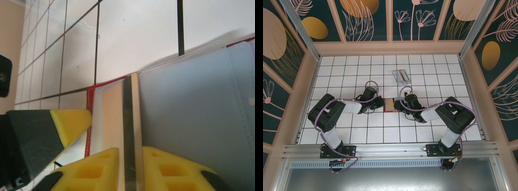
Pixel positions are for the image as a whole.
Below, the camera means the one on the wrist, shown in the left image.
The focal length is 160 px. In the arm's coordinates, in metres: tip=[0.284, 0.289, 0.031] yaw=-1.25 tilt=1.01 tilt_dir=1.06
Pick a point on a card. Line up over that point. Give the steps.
Card: at (113, 119)
Going straight down, the gripper lands at: (139, 153)
Gap right in the image: about -0.030 m
Gap up in the image: about 0.024 m
Image right, in the arm's axes = (cos(yaw), sin(yaw)) = (cos(-1.25), sin(-1.25)) = (0.315, -0.949)
Image up, in the arm's axes = (-sin(yaw), cos(yaw)) = (0.949, 0.315)
Move = gap right * image right + gap up * image up = -0.030 * (0.315, -0.949) + 0.024 * (0.949, 0.315) = (0.013, 0.036) m
New position = tip + move = (0.284, 0.289) + (0.013, 0.036) = (0.297, 0.325) m
Length of the move = sqrt(0.013^2 + 0.036^2) = 0.038 m
Lined up before moving (within 0.02 m)? 0.038 >= 0.02, so no
